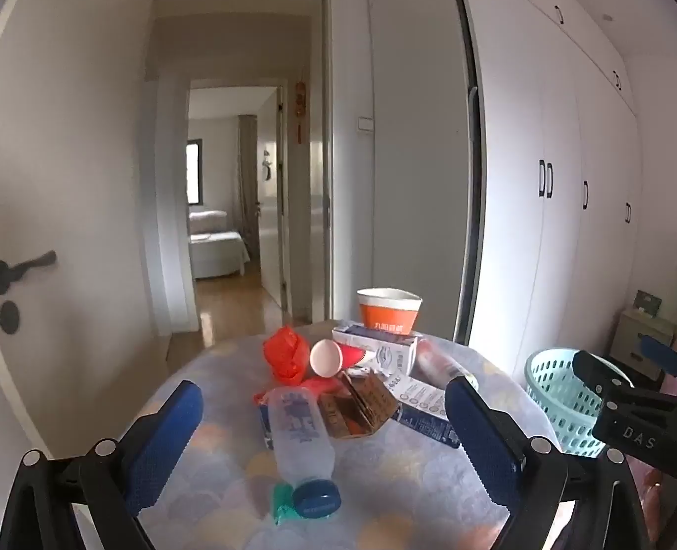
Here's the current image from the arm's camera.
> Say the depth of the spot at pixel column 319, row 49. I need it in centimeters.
114.4 cm
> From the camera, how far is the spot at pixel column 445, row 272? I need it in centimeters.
89.4 cm
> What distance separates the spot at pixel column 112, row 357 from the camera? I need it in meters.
0.603 m
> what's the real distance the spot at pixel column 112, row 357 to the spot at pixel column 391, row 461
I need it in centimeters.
71.2 cm
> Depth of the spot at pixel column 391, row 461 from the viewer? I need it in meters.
0.286 m
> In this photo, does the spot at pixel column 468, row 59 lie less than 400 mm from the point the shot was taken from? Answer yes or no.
no
